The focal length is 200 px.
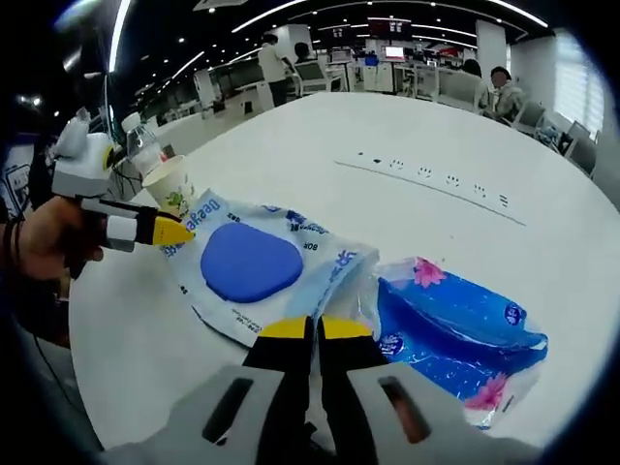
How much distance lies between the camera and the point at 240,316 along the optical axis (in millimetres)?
138

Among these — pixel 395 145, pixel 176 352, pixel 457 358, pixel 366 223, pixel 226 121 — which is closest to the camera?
pixel 457 358

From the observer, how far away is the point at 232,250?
0.182m

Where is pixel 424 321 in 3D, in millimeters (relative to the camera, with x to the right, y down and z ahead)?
(65, 53, 97)

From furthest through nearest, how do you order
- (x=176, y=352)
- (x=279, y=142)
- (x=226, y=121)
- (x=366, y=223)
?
(x=226, y=121) > (x=279, y=142) > (x=366, y=223) > (x=176, y=352)

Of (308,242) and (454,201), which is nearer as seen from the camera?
(308,242)

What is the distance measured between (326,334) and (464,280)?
11.5 centimetres

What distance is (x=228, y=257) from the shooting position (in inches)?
6.93

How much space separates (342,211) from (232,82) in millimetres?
6018

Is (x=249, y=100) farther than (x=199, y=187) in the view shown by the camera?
Yes

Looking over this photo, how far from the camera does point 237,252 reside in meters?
0.179

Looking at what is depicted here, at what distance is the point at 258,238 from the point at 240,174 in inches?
7.01

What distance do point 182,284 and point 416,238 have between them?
23.7 centimetres

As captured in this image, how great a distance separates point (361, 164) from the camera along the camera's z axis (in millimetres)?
279

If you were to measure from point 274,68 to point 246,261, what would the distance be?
140.51 inches

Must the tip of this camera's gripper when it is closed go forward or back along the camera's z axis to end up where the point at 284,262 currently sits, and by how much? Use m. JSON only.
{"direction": "forward", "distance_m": 0.036}

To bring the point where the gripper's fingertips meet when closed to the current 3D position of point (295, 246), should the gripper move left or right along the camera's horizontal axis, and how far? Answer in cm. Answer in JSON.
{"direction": "left", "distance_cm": 2.6}

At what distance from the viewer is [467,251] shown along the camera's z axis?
0.151 meters

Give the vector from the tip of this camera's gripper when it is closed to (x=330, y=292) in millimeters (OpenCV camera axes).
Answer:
(0, -15, 1)

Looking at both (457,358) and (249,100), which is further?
(249,100)

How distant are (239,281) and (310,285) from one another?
58mm

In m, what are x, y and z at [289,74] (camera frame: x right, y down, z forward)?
(-0.390, -2.538, 2.627)

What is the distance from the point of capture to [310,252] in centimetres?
16.8

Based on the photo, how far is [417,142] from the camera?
12.35 inches

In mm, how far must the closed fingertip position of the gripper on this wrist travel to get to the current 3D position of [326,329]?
35

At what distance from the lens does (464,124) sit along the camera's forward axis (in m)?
0.388

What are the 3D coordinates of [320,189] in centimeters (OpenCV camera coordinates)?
(0.9, -4.9, 24.9)
